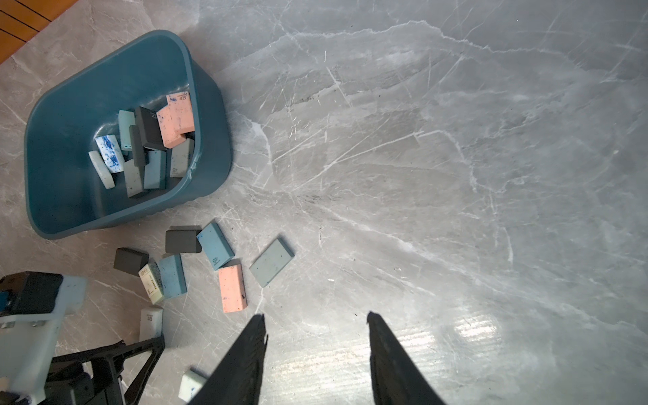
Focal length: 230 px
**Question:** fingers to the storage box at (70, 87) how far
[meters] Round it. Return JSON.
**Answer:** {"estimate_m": 0.37}

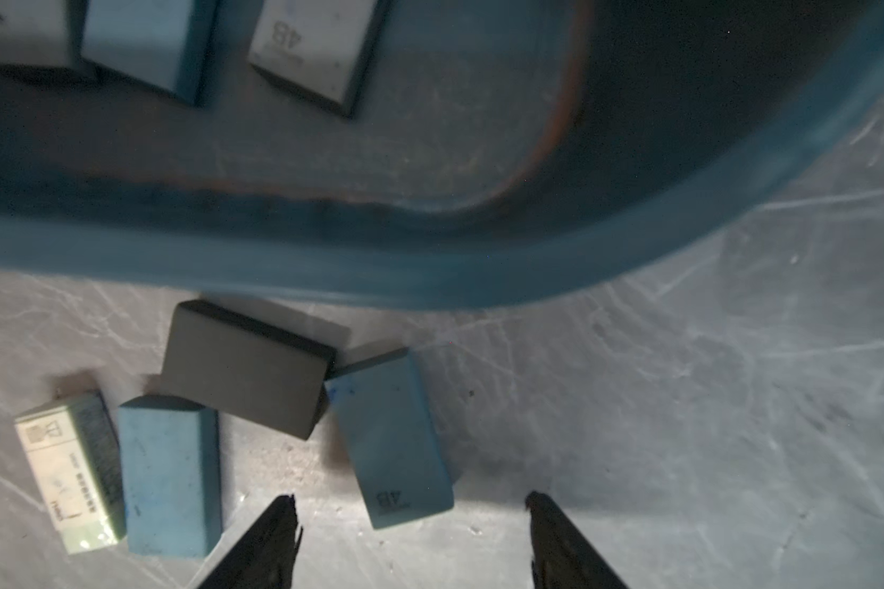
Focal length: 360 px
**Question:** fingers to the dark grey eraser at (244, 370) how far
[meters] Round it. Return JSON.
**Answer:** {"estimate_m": 0.06}

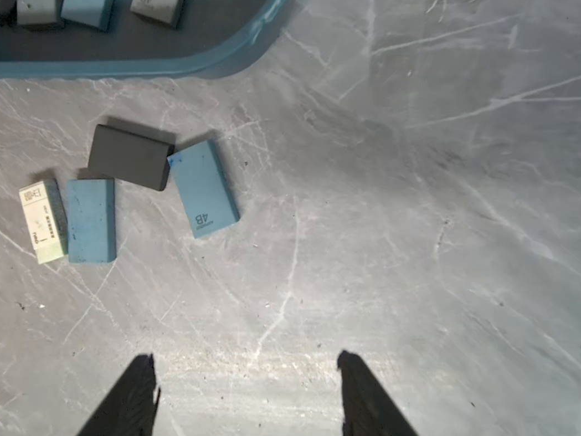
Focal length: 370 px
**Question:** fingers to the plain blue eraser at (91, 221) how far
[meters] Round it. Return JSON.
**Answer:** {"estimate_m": 0.14}

